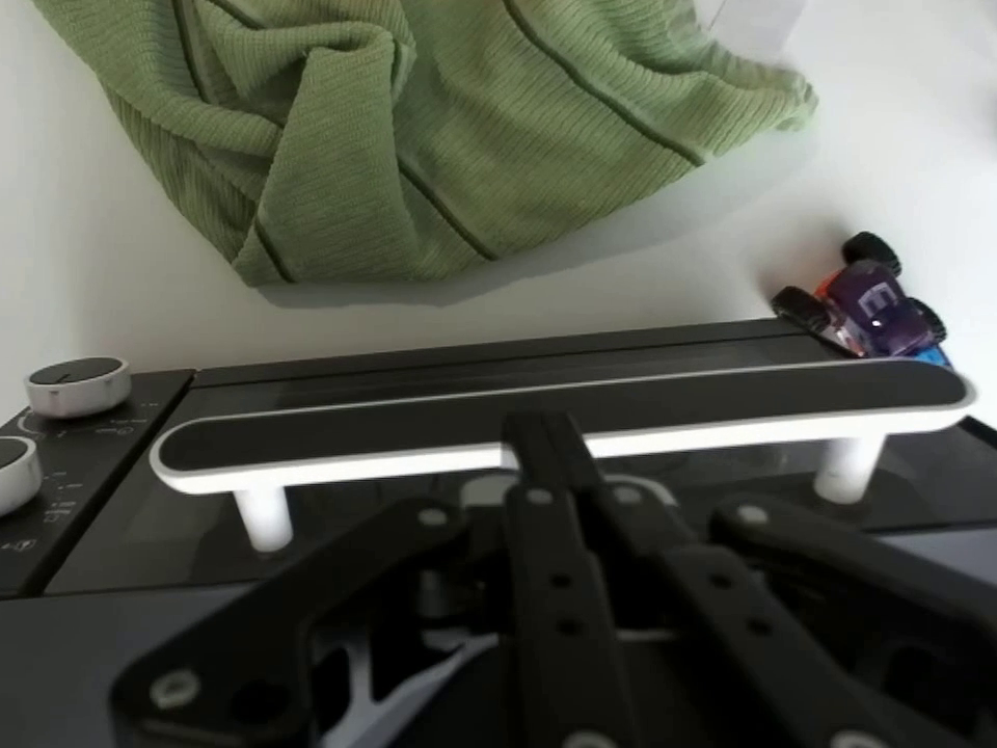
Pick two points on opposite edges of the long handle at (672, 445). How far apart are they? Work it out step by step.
Physical size ≈ 18.9 cm
Edge pixels: (172, 487), (957, 422)
Size in pixels = √((957 − 172)² + (487 − 422)²) = 788 px
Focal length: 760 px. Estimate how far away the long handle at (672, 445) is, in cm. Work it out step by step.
Depth = focal length × physical size / size in pixels = 760 × 18.9 / 788 = 18.2 cm
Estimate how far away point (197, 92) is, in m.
0.348
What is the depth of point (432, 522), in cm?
11.7
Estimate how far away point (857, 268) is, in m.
0.351
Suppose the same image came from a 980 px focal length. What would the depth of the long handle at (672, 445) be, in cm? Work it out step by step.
Depth = focal length × physical size / size in pixels = 980 × 18.9 / 788 = 23.5 cm
